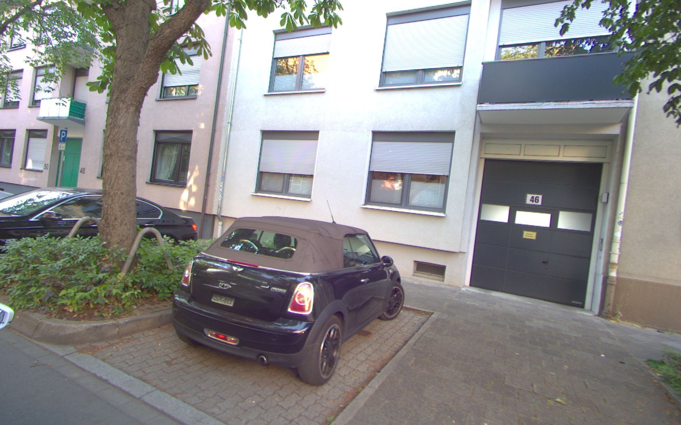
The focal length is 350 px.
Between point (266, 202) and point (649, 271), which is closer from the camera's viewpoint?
point (649, 271)

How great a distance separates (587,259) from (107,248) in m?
8.77

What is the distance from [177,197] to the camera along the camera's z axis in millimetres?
12294

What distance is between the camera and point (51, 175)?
53.7ft

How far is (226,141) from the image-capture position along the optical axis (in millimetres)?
11378

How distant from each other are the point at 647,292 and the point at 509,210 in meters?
2.88

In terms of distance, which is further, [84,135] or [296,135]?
[84,135]

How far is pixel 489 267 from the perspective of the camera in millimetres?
8368

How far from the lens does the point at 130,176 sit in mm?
4288

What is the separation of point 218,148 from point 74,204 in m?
5.85

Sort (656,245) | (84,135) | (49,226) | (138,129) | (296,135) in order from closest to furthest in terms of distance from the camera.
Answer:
(138,129), (49,226), (656,245), (296,135), (84,135)

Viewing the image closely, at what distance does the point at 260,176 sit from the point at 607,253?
29.3 ft

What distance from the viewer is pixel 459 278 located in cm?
813

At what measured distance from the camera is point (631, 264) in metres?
6.73

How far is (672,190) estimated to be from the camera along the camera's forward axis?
6480mm

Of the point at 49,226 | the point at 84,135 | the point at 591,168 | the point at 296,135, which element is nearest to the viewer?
the point at 49,226

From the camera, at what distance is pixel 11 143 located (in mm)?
19660

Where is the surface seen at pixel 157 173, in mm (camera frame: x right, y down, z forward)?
(-7077, -1792, 13421)

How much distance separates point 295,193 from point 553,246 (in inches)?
264

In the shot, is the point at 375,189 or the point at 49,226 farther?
the point at 375,189

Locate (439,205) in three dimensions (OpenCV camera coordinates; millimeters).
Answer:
(2381, -391, 8495)

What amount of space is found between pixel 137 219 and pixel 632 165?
28.3ft

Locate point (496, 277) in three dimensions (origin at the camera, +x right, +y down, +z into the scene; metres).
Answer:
(3.66, 1.27, 8.32)
